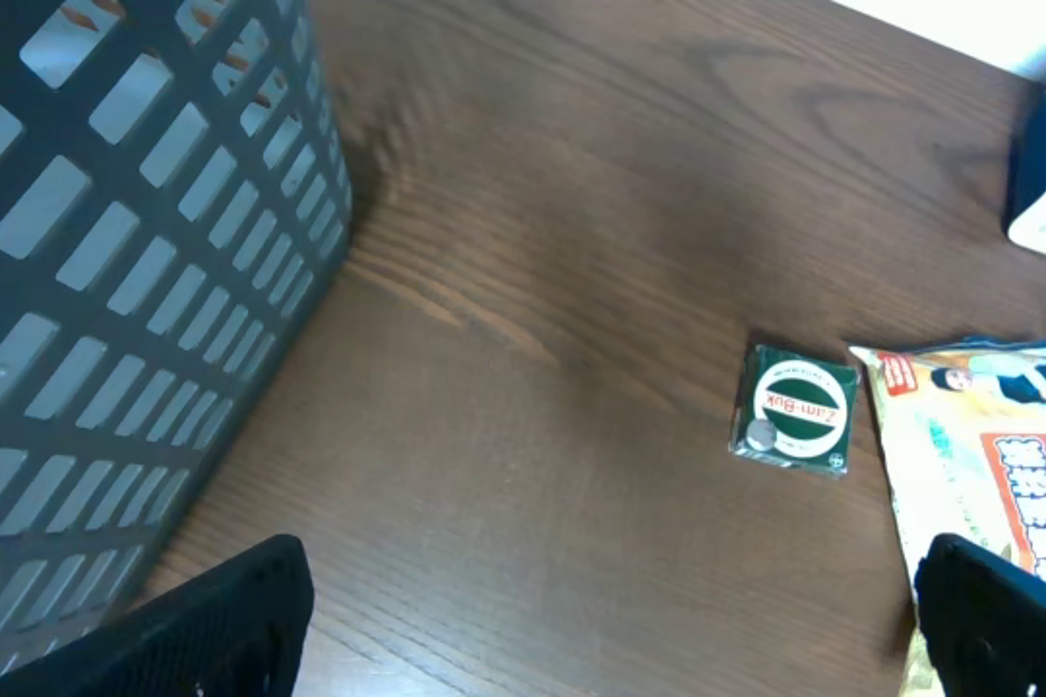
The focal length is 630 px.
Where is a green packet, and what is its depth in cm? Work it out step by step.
Position in the image: (795, 390)
Edge pixels: (739, 399), (849, 421)
Apparent size = √((849 - 739)² + (421 - 399)²) = 112 px
Real size ≈ 6.4 cm
Distance = focal length · real size / apparent size = 630 · 6.4 / 112 = 36.0 cm
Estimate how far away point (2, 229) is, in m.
0.141
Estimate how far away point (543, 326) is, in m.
0.383
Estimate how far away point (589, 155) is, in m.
0.421
